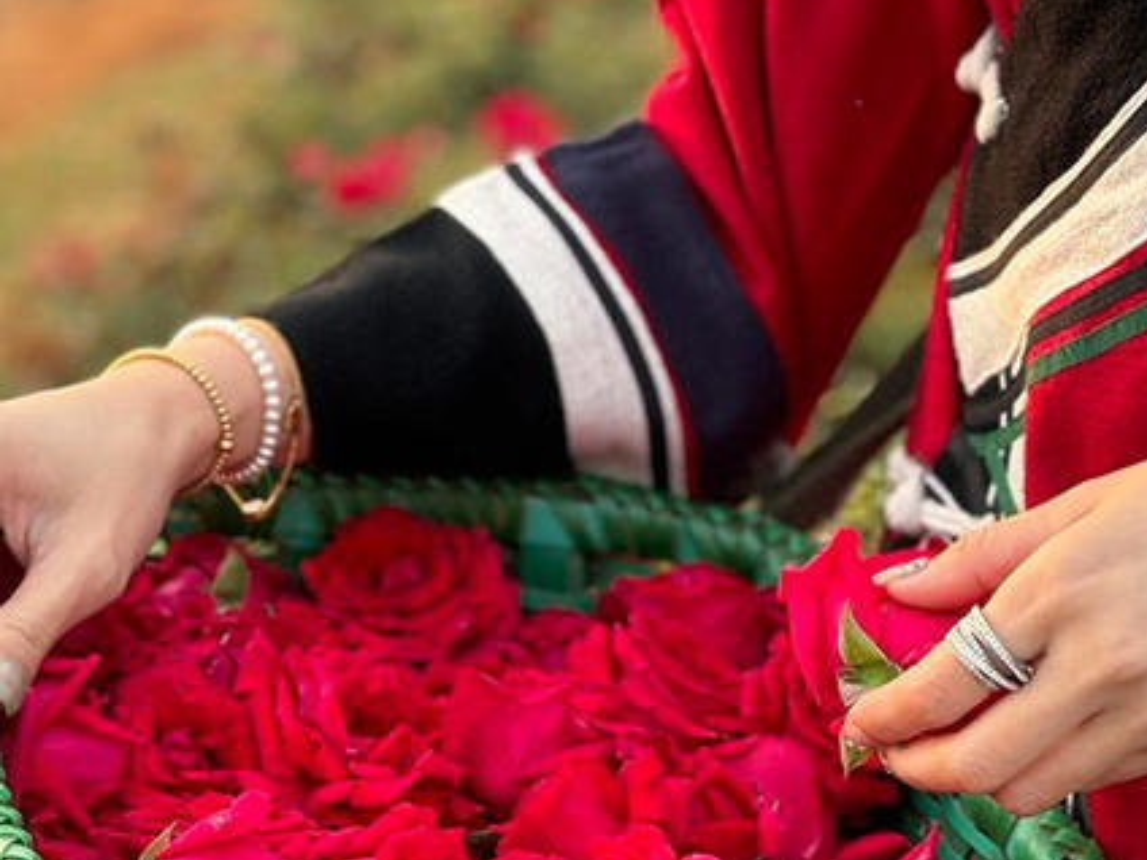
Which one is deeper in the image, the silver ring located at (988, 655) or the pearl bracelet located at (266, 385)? The pearl bracelet.
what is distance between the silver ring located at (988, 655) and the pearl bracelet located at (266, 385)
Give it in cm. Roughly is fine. Around 29 centimeters.
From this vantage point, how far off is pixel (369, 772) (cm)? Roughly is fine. Around 88 centimeters.
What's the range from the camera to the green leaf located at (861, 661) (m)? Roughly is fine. Around 0.83 meters.
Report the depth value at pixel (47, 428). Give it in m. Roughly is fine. Around 0.91 meters.
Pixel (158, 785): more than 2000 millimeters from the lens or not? No.
